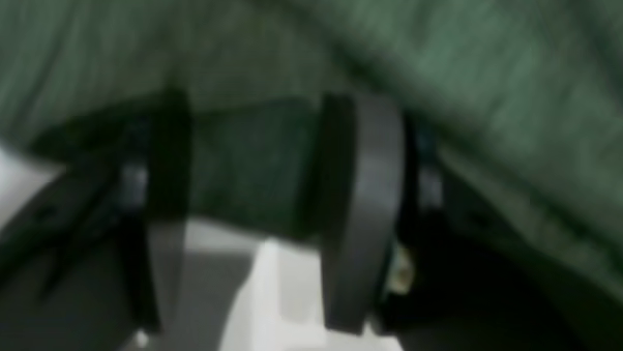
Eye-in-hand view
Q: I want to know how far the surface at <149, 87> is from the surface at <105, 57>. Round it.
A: 1 cm
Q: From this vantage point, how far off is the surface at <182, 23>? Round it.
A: 12 cm
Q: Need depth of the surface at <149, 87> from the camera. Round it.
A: 12 cm
